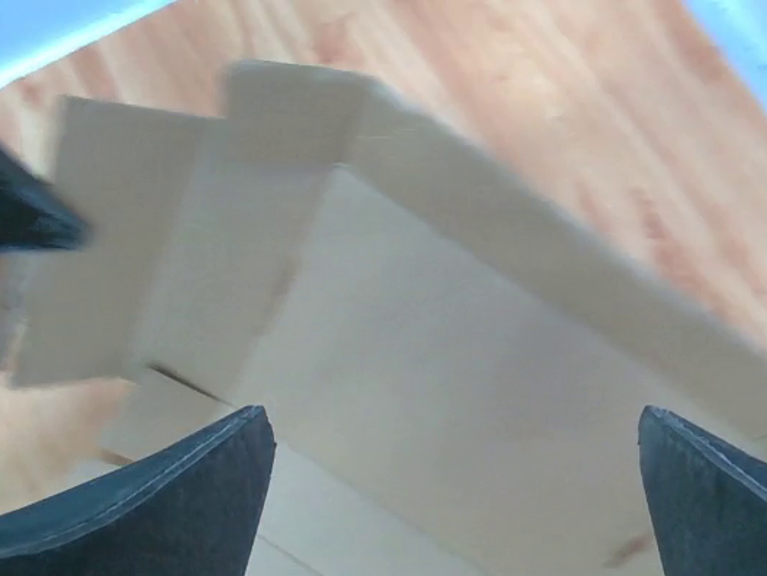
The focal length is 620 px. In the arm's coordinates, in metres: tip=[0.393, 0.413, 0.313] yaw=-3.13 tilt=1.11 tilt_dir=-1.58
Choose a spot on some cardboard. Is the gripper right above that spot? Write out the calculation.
Cardboard: at (360, 289)
Spot straight below the gripper: (431, 464)
Error right in the image ≈ -0.040 m
Error up in the image ≈ 0.090 m
Image right, in the arm's axes = (cos(yaw), sin(yaw)) = (cos(-3.13), sin(-3.13)) = (-1.000, -0.012)
Image up, in the arm's axes = (-sin(yaw), cos(yaw)) = (0.012, -1.000)
Move = error right × image right + error up × image up = -0.040 × (-1.000, -0.012) + 0.090 × (0.012, -1.000) = (0.041, -0.090) m
Goal = tip + move = (0.393, 0.413) + (0.041, -0.090) = (0.434, 0.323) m
Length of the move = √(0.041² + (-0.090)²) = 0.099 m
Lined up (within 0.02 m)? 0.099 ≥ 0.02, so no
